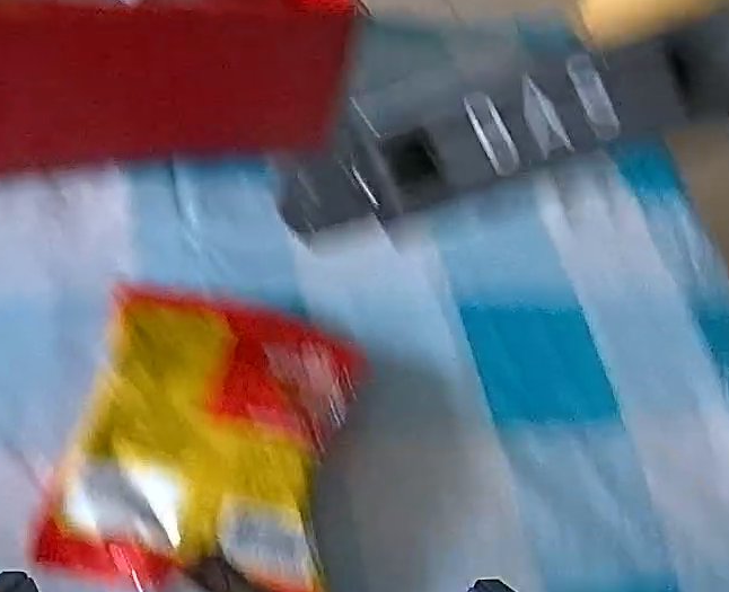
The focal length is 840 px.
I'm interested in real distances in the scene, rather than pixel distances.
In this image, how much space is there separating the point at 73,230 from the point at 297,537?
132 millimetres

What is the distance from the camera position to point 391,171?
120 mm

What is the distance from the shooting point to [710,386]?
0.32 meters

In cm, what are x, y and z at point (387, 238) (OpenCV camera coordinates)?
(0.9, -2.1, 30.9)

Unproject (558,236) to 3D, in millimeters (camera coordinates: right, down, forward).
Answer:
(79, -25, 340)

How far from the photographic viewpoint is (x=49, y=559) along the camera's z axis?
198 millimetres

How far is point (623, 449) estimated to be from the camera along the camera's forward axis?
284 millimetres

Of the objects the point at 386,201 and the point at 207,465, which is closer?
the point at 386,201

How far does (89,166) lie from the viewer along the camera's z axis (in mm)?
285

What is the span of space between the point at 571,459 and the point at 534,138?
184 mm

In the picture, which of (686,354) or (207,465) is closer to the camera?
(207,465)

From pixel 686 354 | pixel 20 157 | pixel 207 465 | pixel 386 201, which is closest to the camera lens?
pixel 386 201

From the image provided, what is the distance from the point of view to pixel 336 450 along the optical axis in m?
0.25

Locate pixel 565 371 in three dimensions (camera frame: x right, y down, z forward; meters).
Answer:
(0.072, 0.026, 0.296)

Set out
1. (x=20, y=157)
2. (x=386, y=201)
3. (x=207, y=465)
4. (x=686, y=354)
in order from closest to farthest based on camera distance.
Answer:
(x=386, y=201), (x=207, y=465), (x=20, y=157), (x=686, y=354)

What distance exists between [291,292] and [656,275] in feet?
0.53

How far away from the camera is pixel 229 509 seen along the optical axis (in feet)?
0.68

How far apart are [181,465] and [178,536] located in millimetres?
19

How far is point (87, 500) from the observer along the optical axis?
200 mm

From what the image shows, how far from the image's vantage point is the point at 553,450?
274 mm

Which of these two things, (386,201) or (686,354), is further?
(686,354)

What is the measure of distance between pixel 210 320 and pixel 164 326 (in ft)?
0.05

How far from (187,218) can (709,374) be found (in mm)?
210
